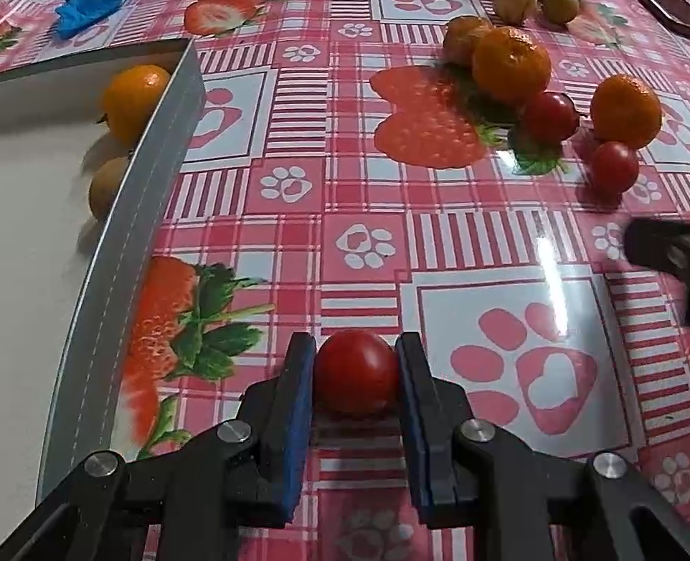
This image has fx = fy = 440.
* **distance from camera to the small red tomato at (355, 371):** 10.6 centimetres
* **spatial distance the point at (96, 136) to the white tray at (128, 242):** 9.3 centimetres
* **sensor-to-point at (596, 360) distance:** 12.5 centimetres
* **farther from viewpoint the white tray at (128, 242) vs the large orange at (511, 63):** The large orange
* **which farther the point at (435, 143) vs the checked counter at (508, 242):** The point at (435, 143)
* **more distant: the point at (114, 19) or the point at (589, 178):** The point at (114, 19)
